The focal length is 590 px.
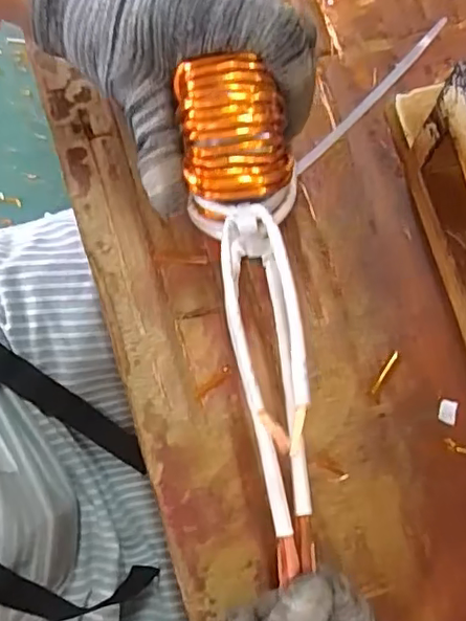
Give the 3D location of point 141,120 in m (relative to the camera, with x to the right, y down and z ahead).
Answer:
(-0.041, -0.085, 0.271)

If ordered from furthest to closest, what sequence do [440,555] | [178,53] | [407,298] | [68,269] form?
[68,269] > [407,298] > [440,555] > [178,53]

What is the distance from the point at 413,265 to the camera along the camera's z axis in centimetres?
32.9

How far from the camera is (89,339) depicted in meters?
0.429

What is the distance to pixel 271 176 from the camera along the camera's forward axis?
25.6 cm

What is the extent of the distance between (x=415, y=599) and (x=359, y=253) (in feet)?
0.601

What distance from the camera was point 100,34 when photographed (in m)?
0.262

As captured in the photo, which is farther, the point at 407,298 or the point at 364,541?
the point at 407,298

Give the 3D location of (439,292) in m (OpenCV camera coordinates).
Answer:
(0.112, -0.009, 0.321)

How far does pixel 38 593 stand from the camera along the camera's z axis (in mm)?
347

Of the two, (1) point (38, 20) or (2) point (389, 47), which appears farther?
(2) point (389, 47)

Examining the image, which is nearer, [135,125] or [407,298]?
[135,125]

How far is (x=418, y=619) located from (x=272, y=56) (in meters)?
0.268

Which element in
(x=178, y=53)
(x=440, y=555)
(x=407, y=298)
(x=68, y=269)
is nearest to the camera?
(x=178, y=53)

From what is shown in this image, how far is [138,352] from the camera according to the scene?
0.315 meters

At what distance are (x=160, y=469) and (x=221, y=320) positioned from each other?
86mm

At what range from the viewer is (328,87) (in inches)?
14.20

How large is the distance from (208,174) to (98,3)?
0.287ft

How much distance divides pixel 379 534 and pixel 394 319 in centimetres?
11.3

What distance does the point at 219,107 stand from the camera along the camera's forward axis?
245mm

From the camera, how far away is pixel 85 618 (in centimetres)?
43.2

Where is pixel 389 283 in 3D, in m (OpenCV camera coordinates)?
(0.086, -0.014, 0.326)

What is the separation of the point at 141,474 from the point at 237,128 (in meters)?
0.346
